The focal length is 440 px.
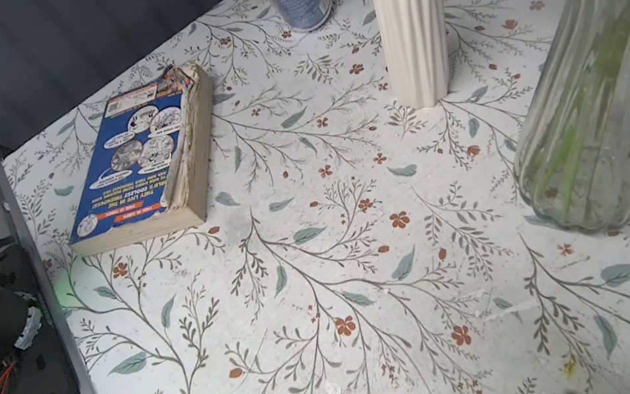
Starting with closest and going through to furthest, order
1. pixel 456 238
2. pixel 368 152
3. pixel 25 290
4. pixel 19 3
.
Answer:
pixel 456 238, pixel 368 152, pixel 25 290, pixel 19 3

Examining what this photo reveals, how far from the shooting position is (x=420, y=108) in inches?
17.16

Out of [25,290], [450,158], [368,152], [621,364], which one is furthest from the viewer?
[25,290]

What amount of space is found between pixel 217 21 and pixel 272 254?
38.3 cm

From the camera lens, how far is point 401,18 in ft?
1.175

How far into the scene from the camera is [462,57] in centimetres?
45.6

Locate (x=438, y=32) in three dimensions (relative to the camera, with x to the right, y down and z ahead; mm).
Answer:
(110, -135, 371)

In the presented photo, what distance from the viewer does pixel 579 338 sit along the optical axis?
28.4cm

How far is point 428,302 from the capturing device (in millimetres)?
333

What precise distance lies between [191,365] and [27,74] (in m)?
0.462

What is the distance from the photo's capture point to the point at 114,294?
0.436 metres

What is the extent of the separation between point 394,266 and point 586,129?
0.175 meters

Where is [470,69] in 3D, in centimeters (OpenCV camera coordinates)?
(16.5, -12.7, 44.5)

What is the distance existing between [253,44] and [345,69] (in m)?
0.149

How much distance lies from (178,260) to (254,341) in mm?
118

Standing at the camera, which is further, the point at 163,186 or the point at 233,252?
the point at 163,186

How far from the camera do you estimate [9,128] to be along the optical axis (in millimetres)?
644

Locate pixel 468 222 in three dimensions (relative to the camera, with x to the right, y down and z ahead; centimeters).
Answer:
(12.9, 1.9, 35.6)

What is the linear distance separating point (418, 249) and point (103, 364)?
282 mm

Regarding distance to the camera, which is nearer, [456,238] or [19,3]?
[456,238]

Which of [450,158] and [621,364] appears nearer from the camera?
[621,364]

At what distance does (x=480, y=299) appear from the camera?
321 mm

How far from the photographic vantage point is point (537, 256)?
0.322 meters
